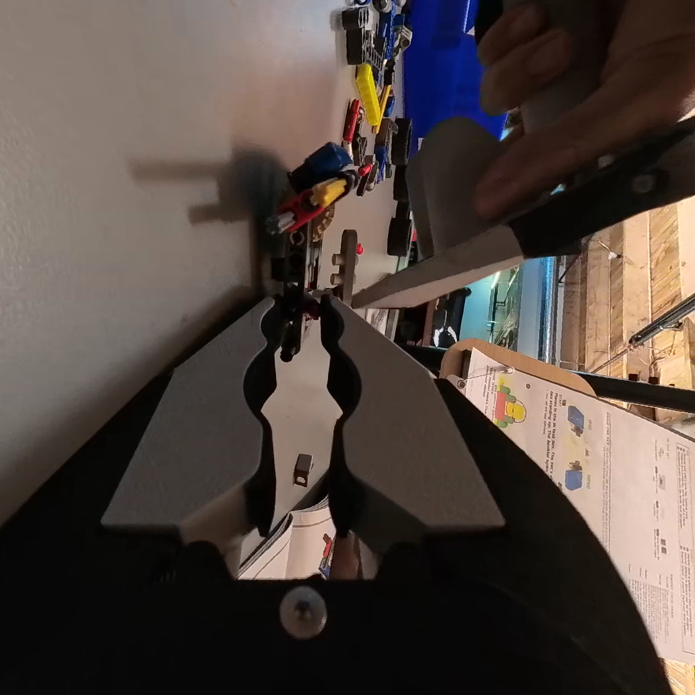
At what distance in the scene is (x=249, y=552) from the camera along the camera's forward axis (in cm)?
17.5

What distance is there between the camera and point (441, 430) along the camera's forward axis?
8.3 centimetres

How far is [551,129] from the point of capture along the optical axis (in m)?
0.136

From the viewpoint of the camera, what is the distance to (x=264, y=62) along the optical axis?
0.392ft

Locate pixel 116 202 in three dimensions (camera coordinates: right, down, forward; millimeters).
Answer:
(-45, -28, 71)

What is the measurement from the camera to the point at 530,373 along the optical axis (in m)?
0.560

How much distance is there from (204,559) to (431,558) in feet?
0.113

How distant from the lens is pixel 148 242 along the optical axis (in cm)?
8.2

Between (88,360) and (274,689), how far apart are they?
0.199 ft

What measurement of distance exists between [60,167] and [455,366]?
0.501 meters

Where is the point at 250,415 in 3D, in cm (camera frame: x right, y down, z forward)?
(-2.1, 1.4, 8.2)

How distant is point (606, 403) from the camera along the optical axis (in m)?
0.589

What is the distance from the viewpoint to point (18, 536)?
0.185ft

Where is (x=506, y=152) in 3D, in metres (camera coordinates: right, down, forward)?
(0.054, -0.067, 0.143)

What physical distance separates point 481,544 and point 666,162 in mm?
127

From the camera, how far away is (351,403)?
92 millimetres

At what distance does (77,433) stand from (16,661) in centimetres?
3.6
